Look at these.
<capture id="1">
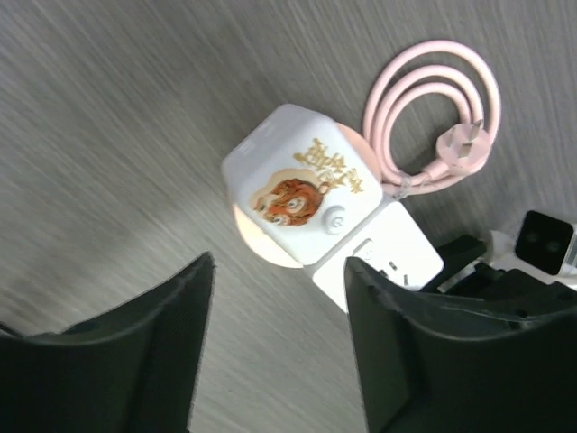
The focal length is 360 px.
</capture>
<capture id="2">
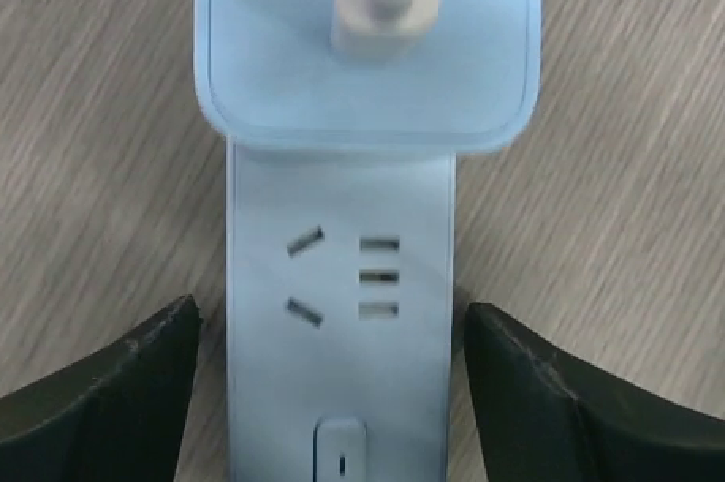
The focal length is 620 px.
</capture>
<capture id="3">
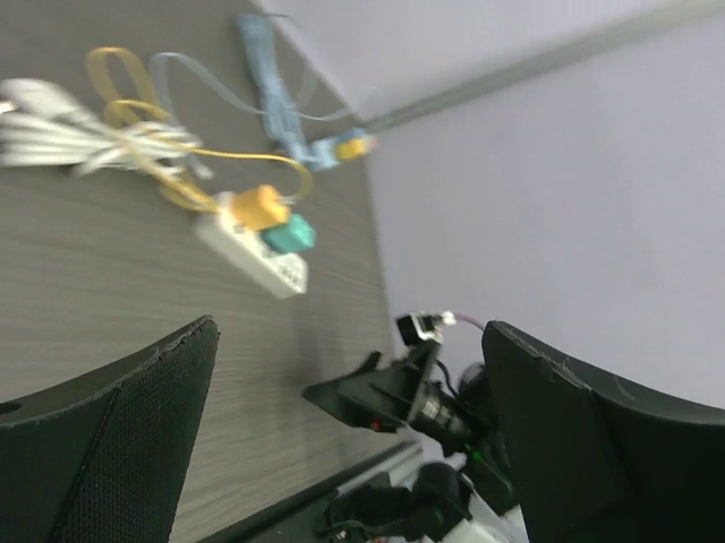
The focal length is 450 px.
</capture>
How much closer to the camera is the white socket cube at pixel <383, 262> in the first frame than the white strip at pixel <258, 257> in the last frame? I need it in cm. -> 29.4 cm
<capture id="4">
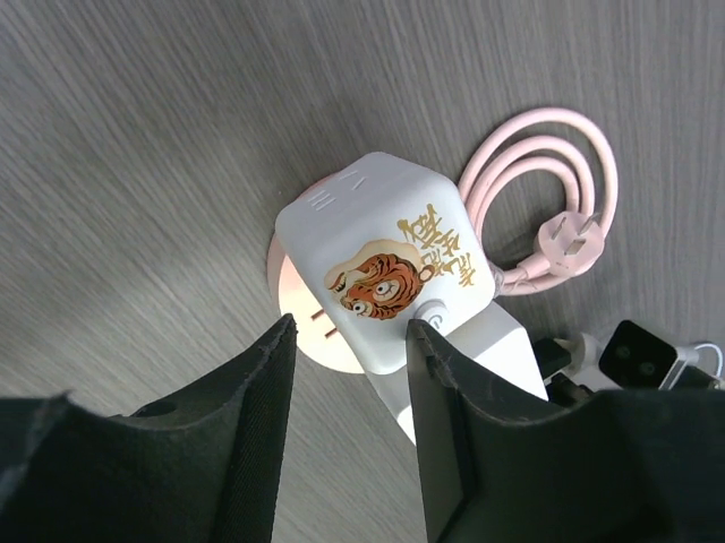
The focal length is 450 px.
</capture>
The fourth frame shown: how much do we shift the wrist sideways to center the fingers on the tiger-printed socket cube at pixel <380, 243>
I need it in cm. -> right: 0.9 cm
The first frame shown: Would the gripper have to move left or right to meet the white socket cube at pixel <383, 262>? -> right
